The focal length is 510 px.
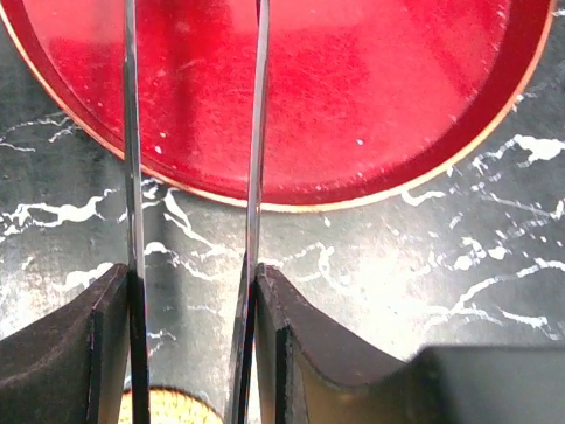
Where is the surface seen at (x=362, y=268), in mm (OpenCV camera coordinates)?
(42, 30, 280)

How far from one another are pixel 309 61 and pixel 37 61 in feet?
0.457

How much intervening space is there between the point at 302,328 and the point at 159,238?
0.174 m

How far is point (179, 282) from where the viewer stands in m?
0.254

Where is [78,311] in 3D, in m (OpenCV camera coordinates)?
(-0.042, 0.020, 0.099)

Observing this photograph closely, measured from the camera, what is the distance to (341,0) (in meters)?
0.285

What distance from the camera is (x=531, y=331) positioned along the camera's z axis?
303 millimetres

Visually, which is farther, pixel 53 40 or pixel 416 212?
pixel 416 212

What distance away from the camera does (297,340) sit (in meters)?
0.087

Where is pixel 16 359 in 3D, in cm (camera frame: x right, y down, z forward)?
(-4.1, 2.3, 7.3)

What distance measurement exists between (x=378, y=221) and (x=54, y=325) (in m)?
0.216

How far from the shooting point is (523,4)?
0.302 metres

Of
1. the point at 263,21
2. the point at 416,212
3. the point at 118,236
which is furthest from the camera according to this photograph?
the point at 416,212

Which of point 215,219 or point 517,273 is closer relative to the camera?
point 215,219

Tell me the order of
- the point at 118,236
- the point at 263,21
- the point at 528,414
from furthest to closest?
1. the point at 263,21
2. the point at 118,236
3. the point at 528,414

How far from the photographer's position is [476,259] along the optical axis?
298 mm

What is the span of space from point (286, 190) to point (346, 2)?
11.1 cm

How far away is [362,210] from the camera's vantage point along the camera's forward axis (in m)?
0.282

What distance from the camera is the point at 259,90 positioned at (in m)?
0.266

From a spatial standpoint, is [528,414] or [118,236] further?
[118,236]

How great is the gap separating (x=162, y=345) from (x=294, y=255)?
0.270 ft

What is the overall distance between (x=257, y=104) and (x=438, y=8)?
0.400 ft

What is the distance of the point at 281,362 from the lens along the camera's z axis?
0.258 ft
